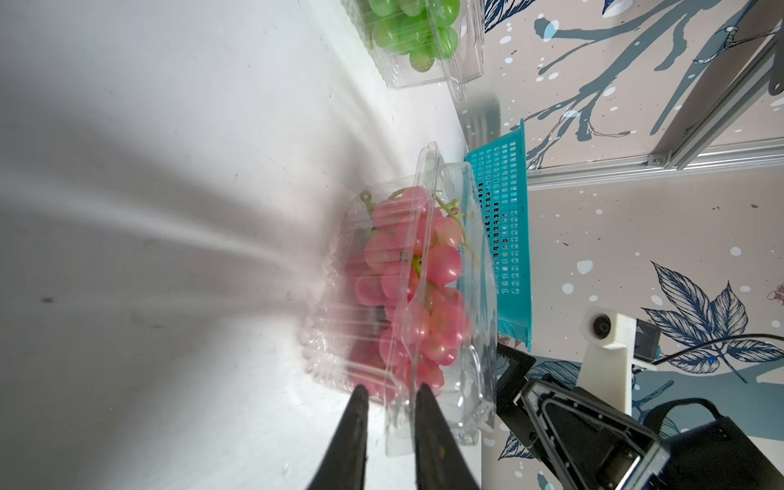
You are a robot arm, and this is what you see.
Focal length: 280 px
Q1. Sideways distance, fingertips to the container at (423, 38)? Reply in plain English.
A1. The arm's lateral step to align the jaws with the container at (423, 38) is 2.1cm to the right.

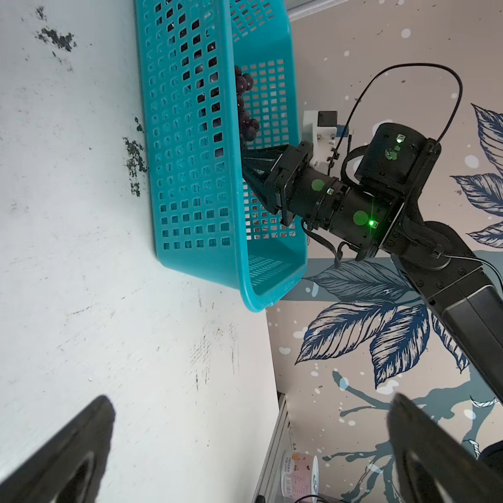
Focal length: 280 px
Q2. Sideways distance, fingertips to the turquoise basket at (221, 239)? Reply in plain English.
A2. The arm's lateral step to align the jaws with the turquoise basket at (221, 239) is 2.1cm to the left.

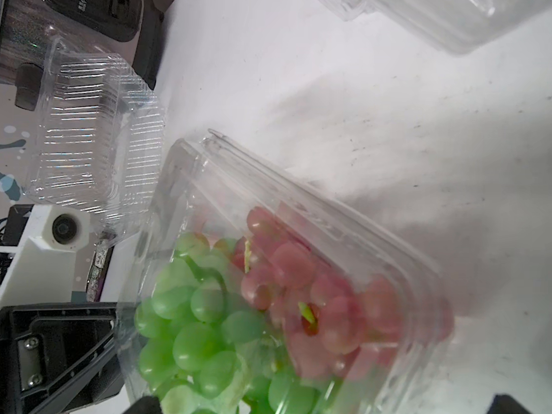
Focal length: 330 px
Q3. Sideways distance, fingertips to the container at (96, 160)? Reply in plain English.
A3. The arm's lateral step to align the jaws with the container at (96, 160) is 23.4cm to the left.

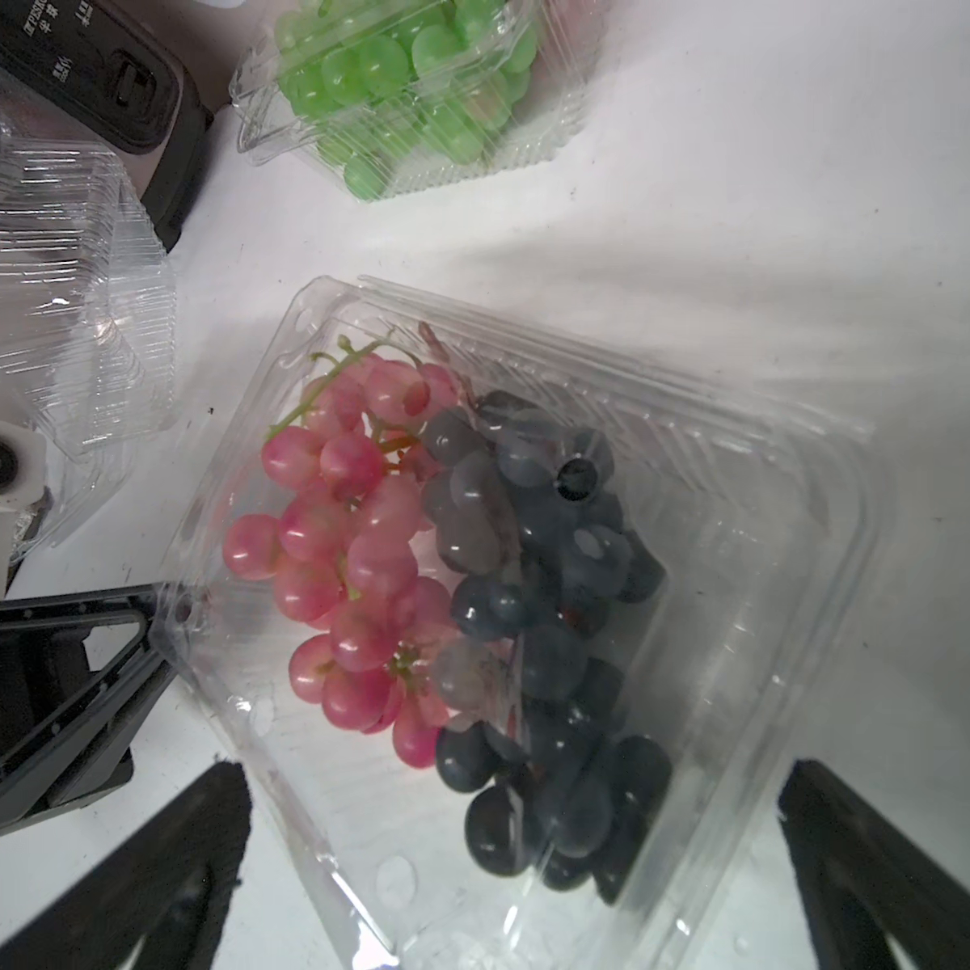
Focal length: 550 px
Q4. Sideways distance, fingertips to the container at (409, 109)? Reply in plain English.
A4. The arm's lateral step to align the jaws with the container at (409, 109) is 4.3cm to the left.

